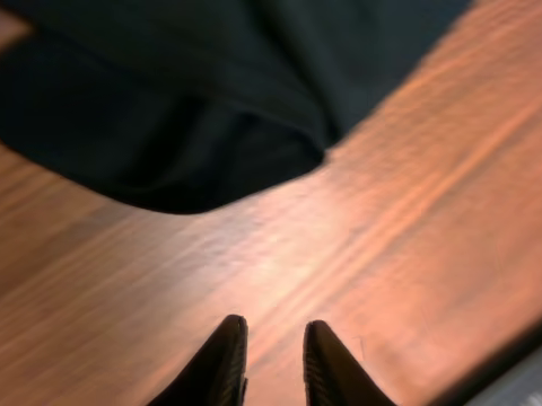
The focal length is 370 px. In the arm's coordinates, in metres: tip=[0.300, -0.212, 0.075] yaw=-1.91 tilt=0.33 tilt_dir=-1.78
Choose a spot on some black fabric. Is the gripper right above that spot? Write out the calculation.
Black fabric: at (182, 100)
Where the gripper would land: (217, 209)
Offset right in the picture ≈ -0.012 m
Offset up in the picture ≈ 0.048 m
Picture right, in the arm's axes = (cos(yaw), sin(yaw)) = (cos(-1.91), sin(-1.91)) = (-0.333, -0.943)
Picture up, in the arm's axes = (-sin(yaw), cos(yaw)) = (0.943, -0.333)
Move = offset right × picture right + offset up × picture up = -0.012 × (-0.333, -0.943) + 0.048 × (0.943, -0.333) = (0.049, -0.005) m
Target = tip + move = (0.300, -0.212) + (0.049, -0.005) = (0.349, -0.217) m
Length of the move = √(0.049² + (-0.005)²) = 0.049 m
Lined up (within 0.02 m)? 0.049 ≥ 0.02, so no
